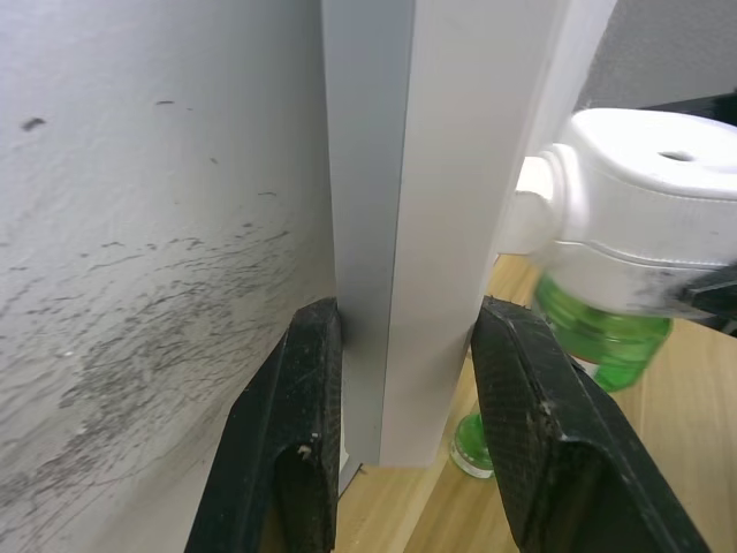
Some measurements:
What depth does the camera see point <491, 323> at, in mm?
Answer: 82 millimetres, roughly.
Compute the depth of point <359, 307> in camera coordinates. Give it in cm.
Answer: Depth: 9 centimetres.
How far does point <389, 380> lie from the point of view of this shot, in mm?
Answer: Looks like 100 millimetres.
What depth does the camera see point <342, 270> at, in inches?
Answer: Approximately 3 inches.
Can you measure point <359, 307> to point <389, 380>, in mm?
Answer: 22 millimetres or so.
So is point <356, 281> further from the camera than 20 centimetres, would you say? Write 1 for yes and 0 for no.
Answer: 0
